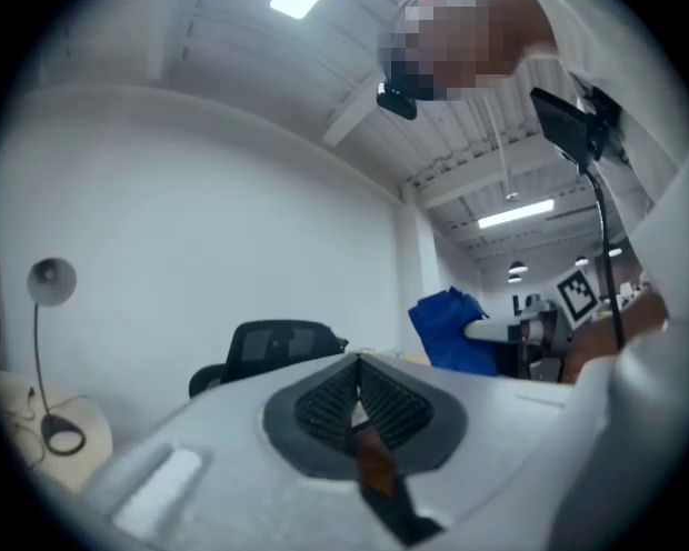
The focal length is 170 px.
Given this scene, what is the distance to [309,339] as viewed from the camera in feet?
1.49

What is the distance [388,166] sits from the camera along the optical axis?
5.714 ft

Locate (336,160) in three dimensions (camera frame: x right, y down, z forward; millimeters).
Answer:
(-77, -1025, 1314)

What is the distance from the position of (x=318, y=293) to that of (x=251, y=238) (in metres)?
0.56

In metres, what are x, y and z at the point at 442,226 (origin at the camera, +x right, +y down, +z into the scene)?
(1.957, -0.983, 2.974)

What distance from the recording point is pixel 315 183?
4.037ft

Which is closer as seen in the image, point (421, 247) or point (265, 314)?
point (265, 314)

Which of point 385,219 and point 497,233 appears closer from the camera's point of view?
point 385,219

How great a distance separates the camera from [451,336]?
0.21m

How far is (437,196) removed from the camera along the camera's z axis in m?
1.82

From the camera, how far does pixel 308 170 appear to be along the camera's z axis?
3.939 feet

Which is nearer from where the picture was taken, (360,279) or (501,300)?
(360,279)

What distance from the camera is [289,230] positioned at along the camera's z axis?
3.471 ft

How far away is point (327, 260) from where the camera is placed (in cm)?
122.4

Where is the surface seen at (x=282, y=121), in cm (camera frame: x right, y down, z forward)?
(-47.2, -116.4, 95.4)

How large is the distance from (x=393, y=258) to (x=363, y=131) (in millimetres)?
1340

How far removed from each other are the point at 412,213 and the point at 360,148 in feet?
3.14

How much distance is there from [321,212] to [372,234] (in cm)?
58.9

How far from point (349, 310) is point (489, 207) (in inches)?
122.04

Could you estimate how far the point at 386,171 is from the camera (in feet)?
5.87

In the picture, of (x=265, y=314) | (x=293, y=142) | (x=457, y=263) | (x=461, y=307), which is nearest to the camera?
(x=461, y=307)

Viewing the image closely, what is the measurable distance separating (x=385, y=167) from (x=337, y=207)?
1.00m

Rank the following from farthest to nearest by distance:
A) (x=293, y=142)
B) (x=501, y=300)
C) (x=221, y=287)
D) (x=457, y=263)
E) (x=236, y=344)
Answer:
(x=501, y=300) > (x=457, y=263) > (x=293, y=142) > (x=221, y=287) > (x=236, y=344)
